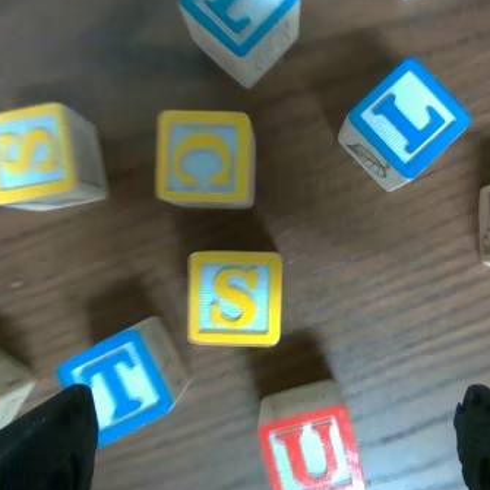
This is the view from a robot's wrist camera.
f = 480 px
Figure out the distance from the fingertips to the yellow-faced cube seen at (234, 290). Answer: approx. 6.4 cm
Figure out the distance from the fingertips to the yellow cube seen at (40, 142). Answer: approx. 11.9 cm
